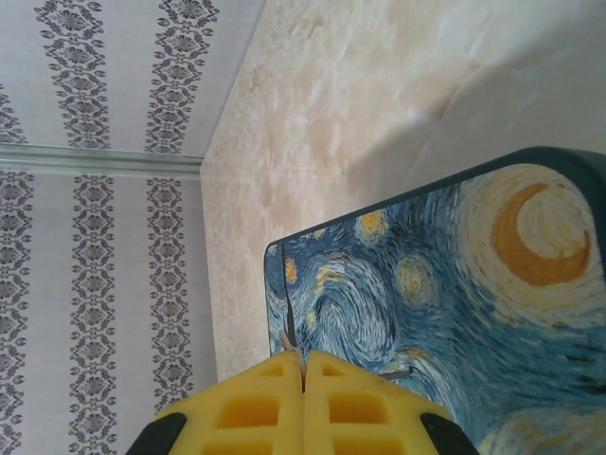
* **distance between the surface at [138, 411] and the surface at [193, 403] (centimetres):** 71.0
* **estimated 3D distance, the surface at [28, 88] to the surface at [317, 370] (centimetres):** 66.6
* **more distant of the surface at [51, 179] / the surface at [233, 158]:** surface at [51, 179]
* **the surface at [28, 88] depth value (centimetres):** 54.6
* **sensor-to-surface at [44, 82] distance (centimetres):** 54.1
